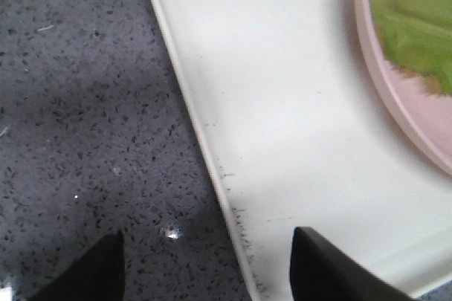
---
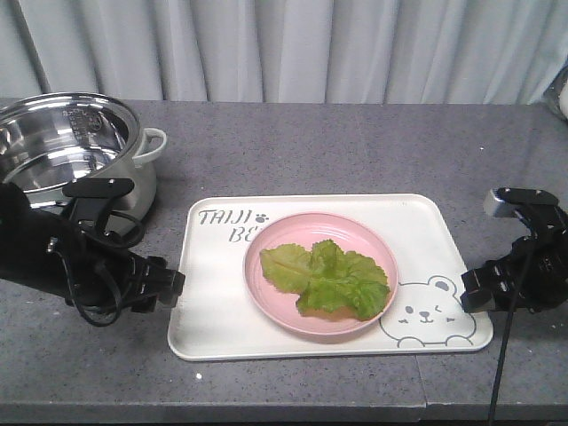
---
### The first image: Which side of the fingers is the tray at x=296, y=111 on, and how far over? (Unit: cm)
4.7 cm right.

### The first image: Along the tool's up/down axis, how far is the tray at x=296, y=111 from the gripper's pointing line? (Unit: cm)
2.8 cm up.

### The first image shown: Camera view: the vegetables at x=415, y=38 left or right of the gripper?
Right.

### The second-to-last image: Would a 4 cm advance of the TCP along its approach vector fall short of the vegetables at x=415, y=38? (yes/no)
Yes.

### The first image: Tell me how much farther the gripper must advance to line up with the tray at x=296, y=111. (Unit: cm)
~7.6 cm.

